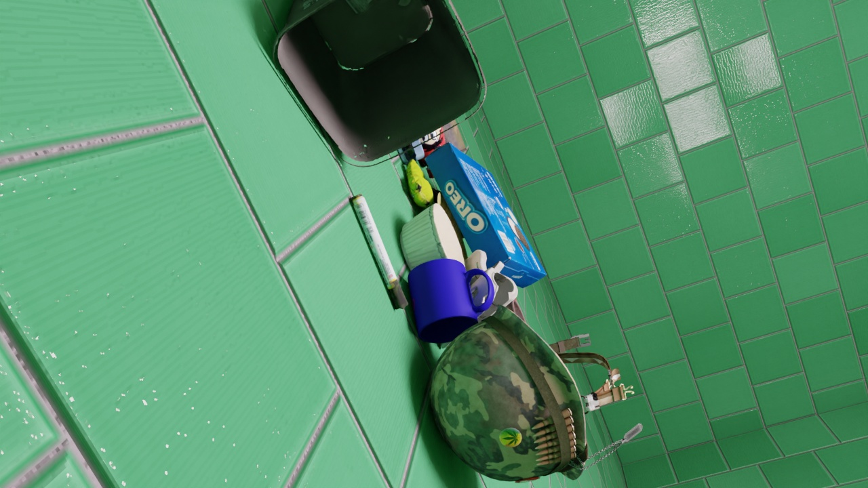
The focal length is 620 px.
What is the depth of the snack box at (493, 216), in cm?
108.5
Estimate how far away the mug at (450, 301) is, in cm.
80.8
